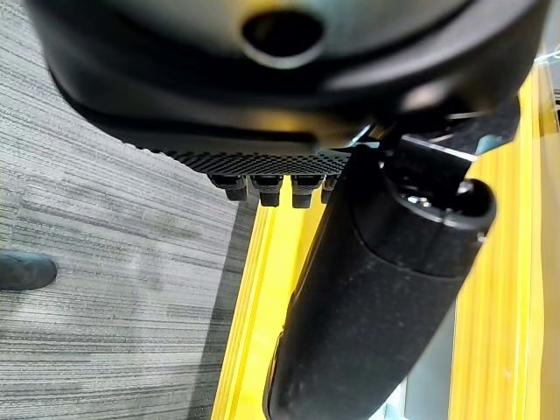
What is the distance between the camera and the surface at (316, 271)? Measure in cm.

8.6 cm

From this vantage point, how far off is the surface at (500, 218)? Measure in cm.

24.8 cm

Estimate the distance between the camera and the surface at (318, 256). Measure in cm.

8.5 cm

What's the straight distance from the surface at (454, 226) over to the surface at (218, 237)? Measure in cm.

66.6 cm

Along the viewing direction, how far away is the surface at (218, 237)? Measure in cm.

68.6 cm

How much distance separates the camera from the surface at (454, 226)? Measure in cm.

6.1 cm

